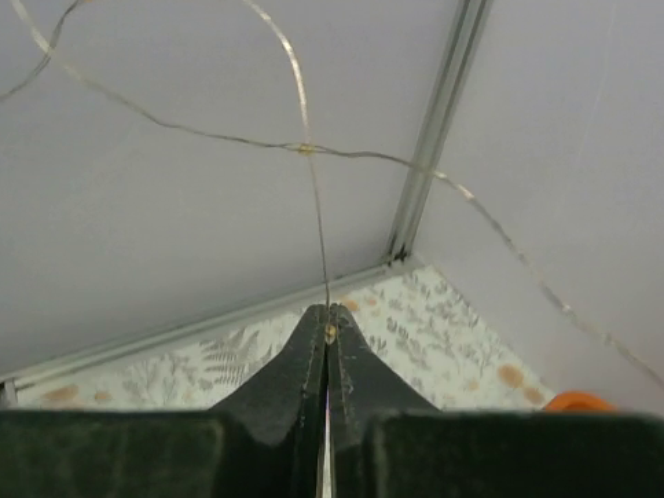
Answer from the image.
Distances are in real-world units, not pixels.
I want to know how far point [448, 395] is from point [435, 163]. 35.8 centimetres
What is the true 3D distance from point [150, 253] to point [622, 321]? 59.9 centimetres
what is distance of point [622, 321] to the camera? 64.9 centimetres
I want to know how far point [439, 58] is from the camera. 75.1 centimetres
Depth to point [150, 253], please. 70.8 centimetres
